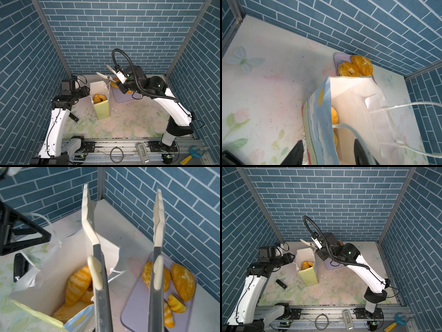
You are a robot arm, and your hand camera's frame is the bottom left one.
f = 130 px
Which has more distance from the camera: the oval loaf seen at (182, 281) or the ridged croissant seen at (77, 284)?
1. the oval loaf 2. the ridged croissant
1.

I'd like to know the distance between the oval loaf seen at (182, 281) and the ridged croissant seen at (77, 284).
1. 5cm 2. 21cm 3. 11cm 4. 43cm
4.

What would you say the width of the oval loaf seen at (182, 281) is?
1. 39cm 2. 9cm 3. 19cm
2.

